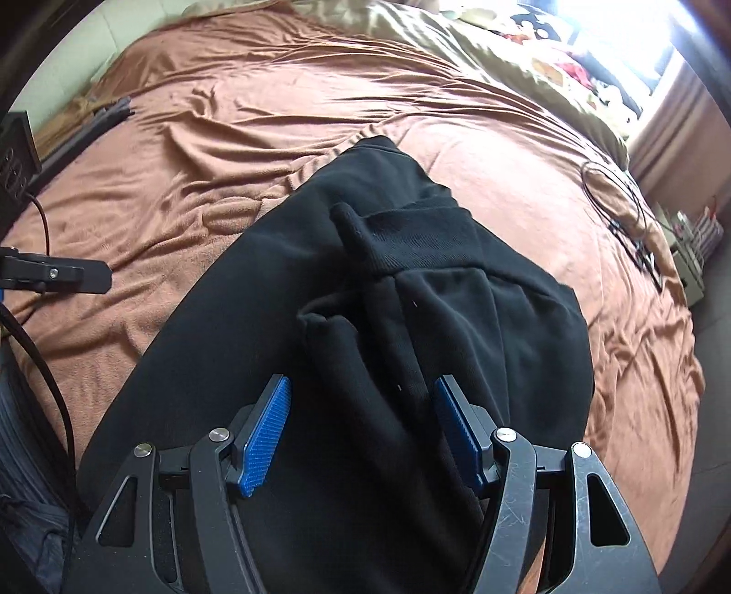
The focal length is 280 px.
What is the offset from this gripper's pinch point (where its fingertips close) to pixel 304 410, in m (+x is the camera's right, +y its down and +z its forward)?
(-0.031, 0.014, 0.002)

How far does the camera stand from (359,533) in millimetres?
104

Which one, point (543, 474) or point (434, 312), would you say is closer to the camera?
point (543, 474)

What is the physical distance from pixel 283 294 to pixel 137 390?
0.106 metres

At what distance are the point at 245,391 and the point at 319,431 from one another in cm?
4.3

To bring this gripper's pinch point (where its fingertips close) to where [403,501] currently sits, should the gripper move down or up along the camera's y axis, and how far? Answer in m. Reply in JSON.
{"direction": "down", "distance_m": 0.048}

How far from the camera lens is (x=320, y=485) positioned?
0.115 meters

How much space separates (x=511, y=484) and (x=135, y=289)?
0.823ft

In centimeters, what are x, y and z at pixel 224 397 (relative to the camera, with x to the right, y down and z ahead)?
(-7.3, 4.6, 13.0)

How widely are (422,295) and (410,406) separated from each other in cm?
4.8

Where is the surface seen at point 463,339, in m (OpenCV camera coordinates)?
(0.042, 0.014, 0.117)

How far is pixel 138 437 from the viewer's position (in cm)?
10.8

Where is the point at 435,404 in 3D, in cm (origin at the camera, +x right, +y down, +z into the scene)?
(2.7, 3.9, 10.8)

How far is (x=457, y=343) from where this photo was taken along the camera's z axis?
0.117 metres

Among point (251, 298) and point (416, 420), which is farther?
point (251, 298)

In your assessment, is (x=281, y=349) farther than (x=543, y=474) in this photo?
Yes

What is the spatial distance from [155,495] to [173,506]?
12 mm

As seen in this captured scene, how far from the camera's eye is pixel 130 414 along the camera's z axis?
112mm

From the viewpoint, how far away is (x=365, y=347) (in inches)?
5.04

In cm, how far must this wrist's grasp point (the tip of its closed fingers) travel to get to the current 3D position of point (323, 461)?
4.3

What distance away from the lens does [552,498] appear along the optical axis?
0.187ft

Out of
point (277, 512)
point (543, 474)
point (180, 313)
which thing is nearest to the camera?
point (543, 474)

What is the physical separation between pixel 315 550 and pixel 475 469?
9.6 centimetres

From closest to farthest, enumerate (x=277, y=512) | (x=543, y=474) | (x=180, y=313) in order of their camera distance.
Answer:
(x=543, y=474) < (x=277, y=512) < (x=180, y=313)

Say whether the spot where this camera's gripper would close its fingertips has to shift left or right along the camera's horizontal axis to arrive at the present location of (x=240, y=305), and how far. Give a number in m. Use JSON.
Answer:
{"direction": "left", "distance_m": 0.072}

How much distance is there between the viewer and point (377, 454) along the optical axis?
0.354 feet

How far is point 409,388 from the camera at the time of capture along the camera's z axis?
0.377ft
